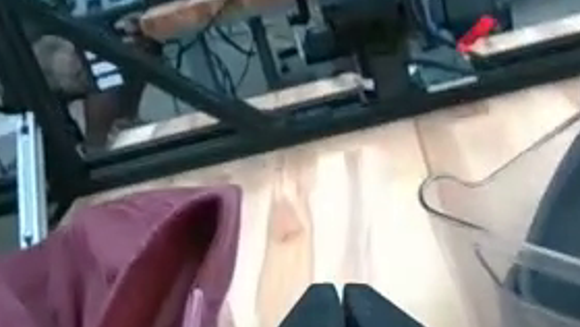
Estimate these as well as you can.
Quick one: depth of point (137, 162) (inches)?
About 29.5 in.
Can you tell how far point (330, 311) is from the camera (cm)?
About 9.3 cm.
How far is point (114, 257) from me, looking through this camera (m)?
About 0.325 m.
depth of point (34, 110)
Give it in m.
About 0.701 m.
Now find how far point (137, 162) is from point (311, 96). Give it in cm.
About 22.8 cm.
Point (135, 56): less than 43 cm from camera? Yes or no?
No.
